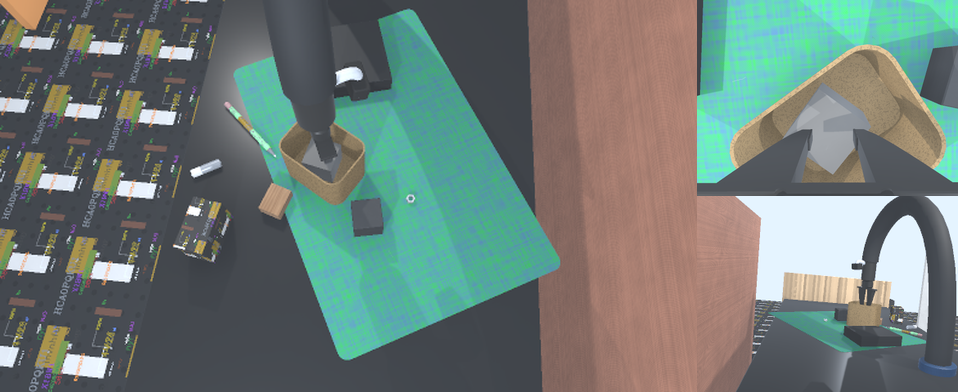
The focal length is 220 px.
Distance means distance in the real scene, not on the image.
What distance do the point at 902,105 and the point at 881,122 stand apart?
33mm

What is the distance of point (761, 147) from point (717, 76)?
94 millimetres

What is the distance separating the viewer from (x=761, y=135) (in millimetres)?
184

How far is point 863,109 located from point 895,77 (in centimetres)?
7.7

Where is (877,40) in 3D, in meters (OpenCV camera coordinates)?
(0.047, -0.054, 0.208)

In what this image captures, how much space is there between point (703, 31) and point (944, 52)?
0.718ft

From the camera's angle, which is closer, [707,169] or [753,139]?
[753,139]

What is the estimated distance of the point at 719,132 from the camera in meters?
0.229

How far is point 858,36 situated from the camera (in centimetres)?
20.8

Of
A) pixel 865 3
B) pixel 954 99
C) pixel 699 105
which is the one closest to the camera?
pixel 954 99

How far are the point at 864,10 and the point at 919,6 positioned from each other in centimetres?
5.0

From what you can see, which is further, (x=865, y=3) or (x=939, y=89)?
(x=865, y=3)

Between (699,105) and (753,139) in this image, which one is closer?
(753,139)

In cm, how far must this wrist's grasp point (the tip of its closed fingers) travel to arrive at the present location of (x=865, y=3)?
12.6

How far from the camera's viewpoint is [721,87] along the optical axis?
0.220 meters

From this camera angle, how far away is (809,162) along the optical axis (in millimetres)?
228

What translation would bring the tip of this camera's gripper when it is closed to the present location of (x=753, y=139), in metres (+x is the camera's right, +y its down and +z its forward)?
(-0.060, 0.006, 0.013)

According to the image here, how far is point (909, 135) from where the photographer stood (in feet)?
0.587

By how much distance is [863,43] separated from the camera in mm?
209

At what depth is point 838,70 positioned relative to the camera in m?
0.211

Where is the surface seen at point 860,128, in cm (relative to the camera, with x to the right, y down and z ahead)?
(2.5, 2.3, 16.9)

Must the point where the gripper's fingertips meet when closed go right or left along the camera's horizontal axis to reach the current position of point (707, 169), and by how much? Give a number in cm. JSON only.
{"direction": "left", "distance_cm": 13.2}

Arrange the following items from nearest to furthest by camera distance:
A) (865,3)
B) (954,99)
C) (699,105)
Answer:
(954,99), (865,3), (699,105)

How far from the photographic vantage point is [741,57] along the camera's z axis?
21.5 cm

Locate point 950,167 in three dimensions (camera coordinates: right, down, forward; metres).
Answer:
(0.126, 0.071, 0.227)

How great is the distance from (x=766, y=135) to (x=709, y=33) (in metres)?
0.114
